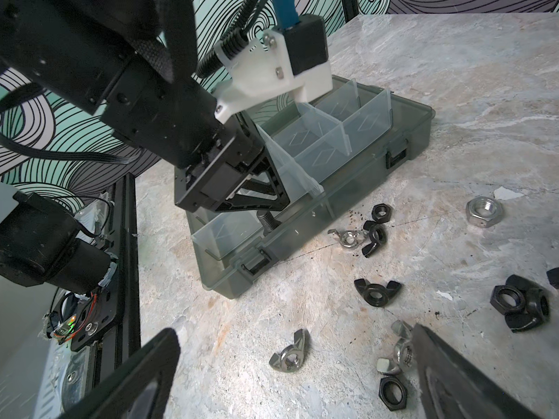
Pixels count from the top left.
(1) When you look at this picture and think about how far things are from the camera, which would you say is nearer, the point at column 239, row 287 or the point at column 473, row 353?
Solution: The point at column 473, row 353 is closest.
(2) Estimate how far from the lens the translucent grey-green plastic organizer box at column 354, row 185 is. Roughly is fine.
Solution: It's roughly 251mm from the lens.
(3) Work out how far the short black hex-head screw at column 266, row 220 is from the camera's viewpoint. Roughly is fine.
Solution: 267mm from the camera.
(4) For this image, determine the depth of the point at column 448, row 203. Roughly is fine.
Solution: About 226mm.
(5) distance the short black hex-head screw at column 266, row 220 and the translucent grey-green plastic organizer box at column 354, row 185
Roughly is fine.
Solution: approx 103mm
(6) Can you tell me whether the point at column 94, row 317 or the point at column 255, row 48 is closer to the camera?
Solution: The point at column 255, row 48, by the look of it.
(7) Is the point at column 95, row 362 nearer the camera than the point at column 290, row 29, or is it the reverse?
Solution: It's the point at column 290, row 29.
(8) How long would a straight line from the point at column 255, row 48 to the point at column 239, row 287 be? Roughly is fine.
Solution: roughly 205mm
